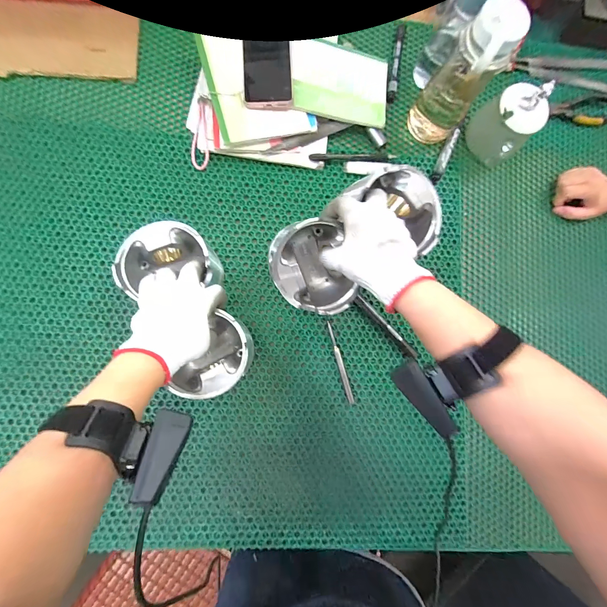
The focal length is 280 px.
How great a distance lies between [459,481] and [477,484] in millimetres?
34

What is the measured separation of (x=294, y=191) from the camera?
1.531ft

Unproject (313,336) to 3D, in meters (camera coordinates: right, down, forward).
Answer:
(0.017, 0.052, 0.448)

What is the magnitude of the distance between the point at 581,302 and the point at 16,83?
99.9cm

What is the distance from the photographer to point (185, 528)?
400 millimetres

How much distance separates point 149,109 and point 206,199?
0.178 metres

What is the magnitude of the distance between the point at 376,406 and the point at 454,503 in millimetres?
192

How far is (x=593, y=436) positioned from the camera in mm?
177

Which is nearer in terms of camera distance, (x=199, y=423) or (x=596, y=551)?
(x=596, y=551)

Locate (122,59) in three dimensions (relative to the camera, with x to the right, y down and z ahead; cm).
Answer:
(-30.7, -41.3, 47.6)

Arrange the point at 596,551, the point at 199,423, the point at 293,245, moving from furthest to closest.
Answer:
the point at 199,423, the point at 293,245, the point at 596,551

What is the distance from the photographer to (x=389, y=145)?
19.29 inches

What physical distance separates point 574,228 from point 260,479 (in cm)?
68.4

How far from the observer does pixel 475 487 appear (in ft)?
1.464

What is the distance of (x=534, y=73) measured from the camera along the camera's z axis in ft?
1.660

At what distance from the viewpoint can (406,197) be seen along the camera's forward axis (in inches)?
13.51

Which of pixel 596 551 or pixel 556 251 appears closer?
pixel 596 551

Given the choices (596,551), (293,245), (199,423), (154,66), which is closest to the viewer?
(596,551)

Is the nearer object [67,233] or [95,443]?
[95,443]

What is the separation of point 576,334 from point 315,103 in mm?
591

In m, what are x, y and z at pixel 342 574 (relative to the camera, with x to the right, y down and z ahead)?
(0.065, 0.454, 0.466)

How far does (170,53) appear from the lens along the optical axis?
46.5 cm

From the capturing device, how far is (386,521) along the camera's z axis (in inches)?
16.75
